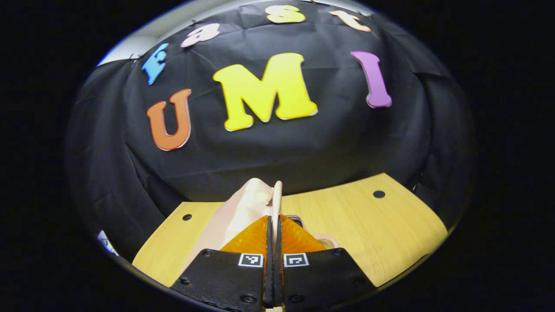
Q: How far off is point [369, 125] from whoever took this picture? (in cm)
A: 41.9 cm.
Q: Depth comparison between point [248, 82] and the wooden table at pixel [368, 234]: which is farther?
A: Point [248, 82] is further away.
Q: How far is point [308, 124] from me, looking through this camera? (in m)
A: It's about 0.424 m away.
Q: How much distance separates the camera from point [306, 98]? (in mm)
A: Roughly 389 mm from the viewpoint.
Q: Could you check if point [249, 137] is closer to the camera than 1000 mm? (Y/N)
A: Y.
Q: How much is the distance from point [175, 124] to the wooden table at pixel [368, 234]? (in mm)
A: My estimate is 824 mm.
